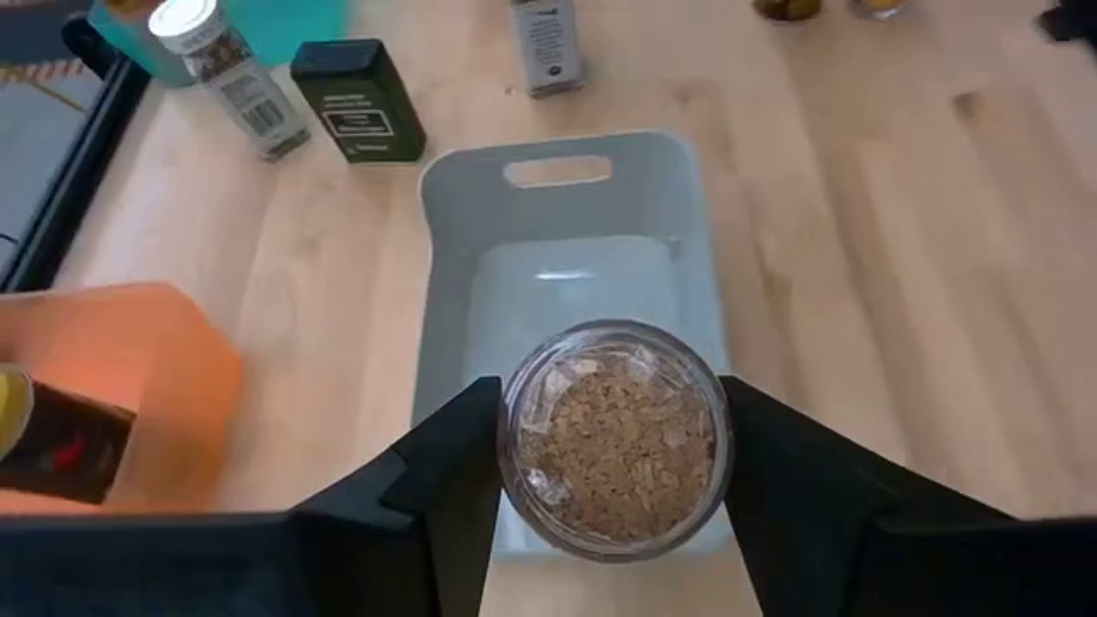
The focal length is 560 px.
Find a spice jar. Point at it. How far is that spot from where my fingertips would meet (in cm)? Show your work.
Where the fingertips would meet: pixel (604, 411), depth ≈ 11.0 cm
Spice jar: pixel (614, 431), depth ≈ 8.2 cm
Forward = object depth - fingertip depth = 8.2 - 11.0 = -2.8 cm
Right of the fingertips ≈ -0.1 cm
Down from the fingertips ≈ -0.2 cm
Straight-line distance = √(forward² + right² + down²) = √((-2.8)² + (-0.1)² + (-0.2)²) = 2.8 cm
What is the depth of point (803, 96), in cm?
37.4
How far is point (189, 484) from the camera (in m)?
0.290
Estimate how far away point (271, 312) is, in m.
0.357
